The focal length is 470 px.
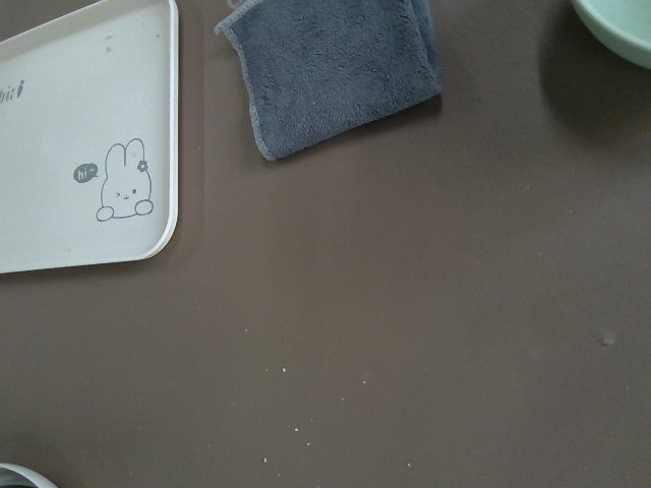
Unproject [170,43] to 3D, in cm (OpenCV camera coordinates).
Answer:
(-12.0, -15.3, 36.0)

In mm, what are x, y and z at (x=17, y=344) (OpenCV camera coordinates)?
(-271, 89, 412)

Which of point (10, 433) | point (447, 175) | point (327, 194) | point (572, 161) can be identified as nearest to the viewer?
point (572, 161)

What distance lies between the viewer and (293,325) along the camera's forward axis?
30.4 cm

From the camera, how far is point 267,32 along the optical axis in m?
0.326

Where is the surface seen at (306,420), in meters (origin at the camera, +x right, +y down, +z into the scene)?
(-0.013, 0.111, 0.293)

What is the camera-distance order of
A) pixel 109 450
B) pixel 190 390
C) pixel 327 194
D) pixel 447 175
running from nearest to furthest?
pixel 447 175 < pixel 327 194 < pixel 190 390 < pixel 109 450

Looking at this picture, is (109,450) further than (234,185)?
Yes

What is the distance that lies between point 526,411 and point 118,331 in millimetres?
292

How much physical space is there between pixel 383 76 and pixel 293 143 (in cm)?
7.1

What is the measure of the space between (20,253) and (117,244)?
11.8 cm

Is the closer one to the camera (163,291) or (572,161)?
(572,161)

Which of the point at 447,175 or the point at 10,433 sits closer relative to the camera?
the point at 447,175

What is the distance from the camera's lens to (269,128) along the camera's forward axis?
0.313 meters

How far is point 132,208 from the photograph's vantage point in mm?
369

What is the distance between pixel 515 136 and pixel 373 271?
4.36 inches

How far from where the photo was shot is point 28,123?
0.434m

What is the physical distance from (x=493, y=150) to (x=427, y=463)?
17.8 centimetres

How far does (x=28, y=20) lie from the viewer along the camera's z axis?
0.454m

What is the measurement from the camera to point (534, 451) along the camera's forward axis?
0.240 meters

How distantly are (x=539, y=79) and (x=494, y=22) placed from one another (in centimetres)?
4.5

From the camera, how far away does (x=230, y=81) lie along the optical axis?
13.62 inches

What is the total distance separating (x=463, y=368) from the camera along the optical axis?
0.259 metres
